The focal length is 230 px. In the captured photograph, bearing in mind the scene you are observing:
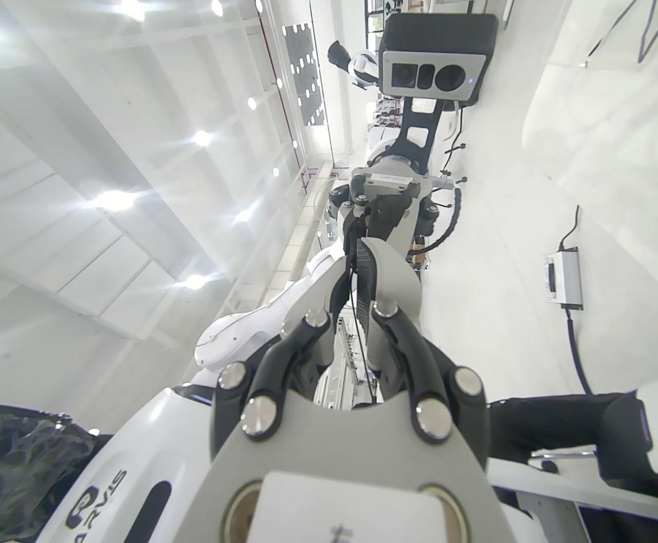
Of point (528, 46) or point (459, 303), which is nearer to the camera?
point (528, 46)

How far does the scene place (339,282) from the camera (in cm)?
10.6

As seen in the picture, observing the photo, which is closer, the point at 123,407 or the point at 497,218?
the point at 497,218

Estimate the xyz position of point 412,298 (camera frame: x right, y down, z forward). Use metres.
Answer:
(0.027, 0.019, 0.098)

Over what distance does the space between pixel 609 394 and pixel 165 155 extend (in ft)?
17.201

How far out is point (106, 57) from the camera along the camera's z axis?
3004 millimetres

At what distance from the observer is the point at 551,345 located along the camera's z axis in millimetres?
1169

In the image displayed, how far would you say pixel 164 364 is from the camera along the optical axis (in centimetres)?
389.6

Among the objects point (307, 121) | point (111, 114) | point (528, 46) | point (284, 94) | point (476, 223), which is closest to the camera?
point (528, 46)

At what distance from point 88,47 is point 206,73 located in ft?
5.814

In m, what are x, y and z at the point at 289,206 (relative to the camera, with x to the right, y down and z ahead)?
(-1.748, -1.389, 6.721)

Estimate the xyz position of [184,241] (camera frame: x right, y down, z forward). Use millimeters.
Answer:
(-2990, -227, 4167)

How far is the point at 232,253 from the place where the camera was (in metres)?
5.028

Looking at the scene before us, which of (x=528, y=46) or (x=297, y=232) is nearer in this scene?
(x=528, y=46)

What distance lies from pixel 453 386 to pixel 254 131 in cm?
656.9

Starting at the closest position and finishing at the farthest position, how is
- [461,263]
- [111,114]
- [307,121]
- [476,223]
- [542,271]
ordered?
[542,271] → [476,223] → [461,263] → [111,114] → [307,121]

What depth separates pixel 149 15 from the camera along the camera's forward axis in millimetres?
3390

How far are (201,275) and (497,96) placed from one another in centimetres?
512.3

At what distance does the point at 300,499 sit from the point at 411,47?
0.747 ft

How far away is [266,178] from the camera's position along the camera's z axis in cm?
590.2

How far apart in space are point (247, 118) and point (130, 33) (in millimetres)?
2153

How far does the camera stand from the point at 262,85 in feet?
18.405

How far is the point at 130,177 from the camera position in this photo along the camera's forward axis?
11.180 feet
